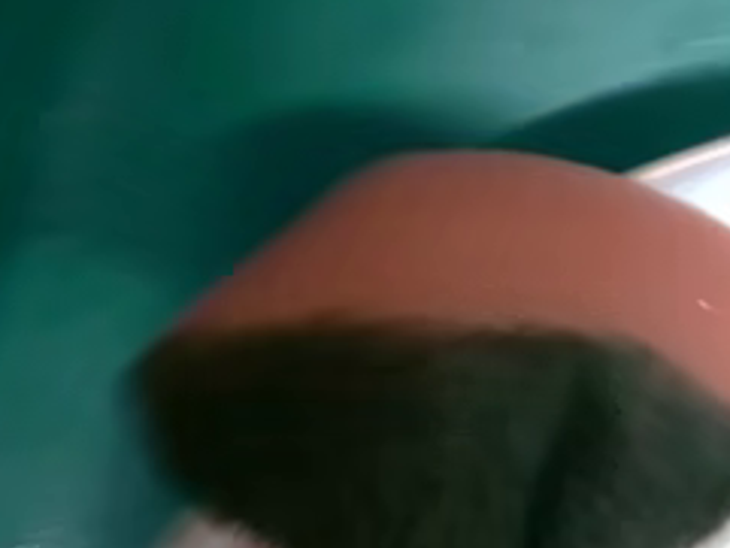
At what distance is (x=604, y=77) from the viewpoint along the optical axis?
0.106 metres

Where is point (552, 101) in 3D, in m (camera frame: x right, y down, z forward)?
(0.021, -0.019, 0.107)

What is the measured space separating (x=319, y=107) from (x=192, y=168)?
1.6cm

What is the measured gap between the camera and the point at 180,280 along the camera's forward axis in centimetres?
11.5

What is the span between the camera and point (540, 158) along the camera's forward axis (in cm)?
10.9

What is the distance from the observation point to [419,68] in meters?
0.107

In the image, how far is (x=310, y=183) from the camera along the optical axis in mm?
112

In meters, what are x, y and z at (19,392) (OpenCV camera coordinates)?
(-0.040, 0.014, 0.119)

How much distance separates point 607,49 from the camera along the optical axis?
4.14 inches

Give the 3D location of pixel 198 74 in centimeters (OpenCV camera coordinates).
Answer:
(-1.8, -2.2, 10.8)

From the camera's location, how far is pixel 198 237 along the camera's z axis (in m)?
0.113

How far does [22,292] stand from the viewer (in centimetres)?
11.5

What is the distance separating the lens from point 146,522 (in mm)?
125

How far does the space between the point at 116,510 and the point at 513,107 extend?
69 mm
